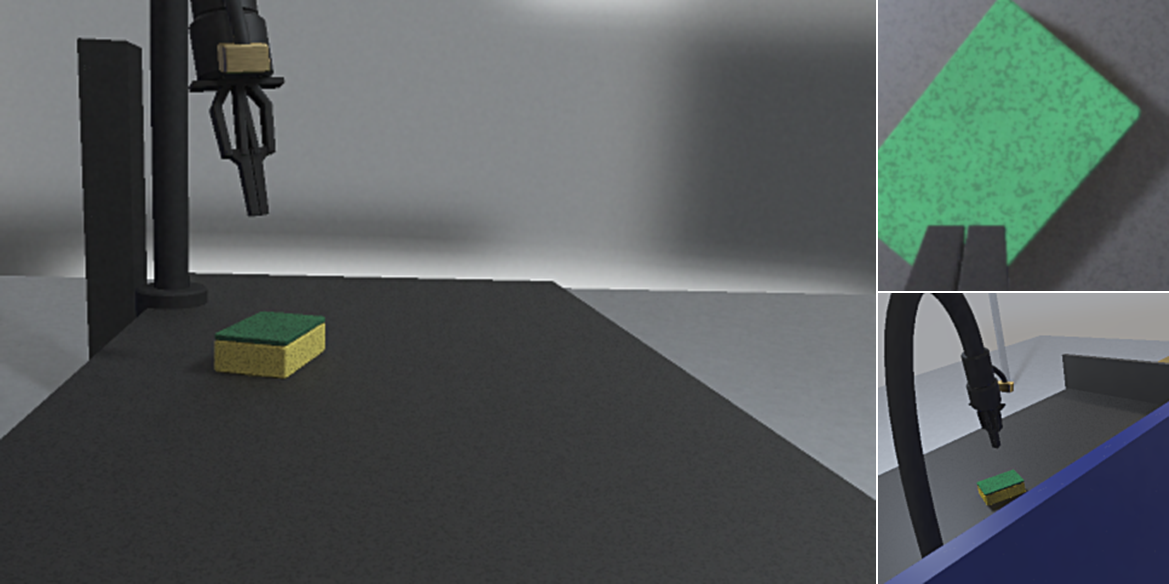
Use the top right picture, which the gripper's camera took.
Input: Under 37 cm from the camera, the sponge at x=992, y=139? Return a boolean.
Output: true
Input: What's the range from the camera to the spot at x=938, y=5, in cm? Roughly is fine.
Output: 27 cm
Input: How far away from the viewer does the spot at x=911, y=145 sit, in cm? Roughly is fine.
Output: 24 cm
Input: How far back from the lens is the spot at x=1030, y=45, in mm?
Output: 230 mm
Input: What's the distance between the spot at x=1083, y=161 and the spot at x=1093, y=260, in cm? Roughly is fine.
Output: 6 cm
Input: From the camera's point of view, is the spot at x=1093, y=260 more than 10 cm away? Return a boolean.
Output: true
